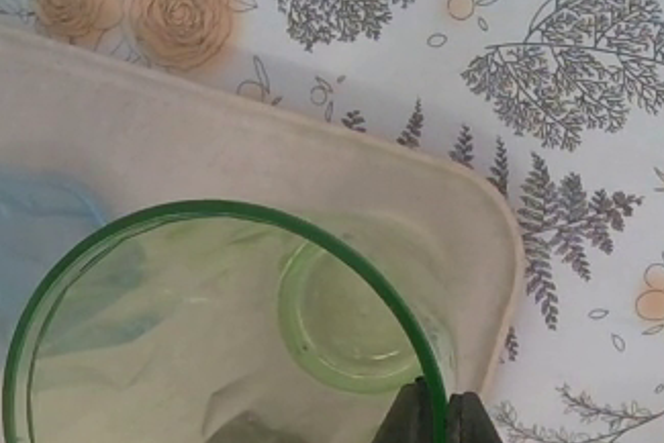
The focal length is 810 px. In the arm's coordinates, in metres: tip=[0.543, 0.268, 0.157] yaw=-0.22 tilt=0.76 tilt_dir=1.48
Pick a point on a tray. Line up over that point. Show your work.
Tray: pixel (1, 82)
Where the gripper would land: (494, 315)
Error right in the image ~ -0.180 m
Error up in the image ~ 0.081 m
Image right, in the arm's axes = (cos(yaw), sin(yaw)) = (cos(-0.22), sin(-0.22)) = (0.976, -0.218)
Image up, in the arm's axes = (-sin(yaw), cos(yaw)) = (0.218, 0.976)
Move = error right * image right + error up * image up = -0.180 * (0.976, -0.218) + 0.081 * (0.218, 0.976) = (-0.158, 0.118) m
New position = tip + move = (0.543, 0.268) + (-0.158, 0.118) = (0.385, 0.386) m
Distance to move = sqrt((-0.158)**2 + 0.118**2) = 0.197 m
Lined up before the move (within 0.02 m)? 0.197 >= 0.02, so no
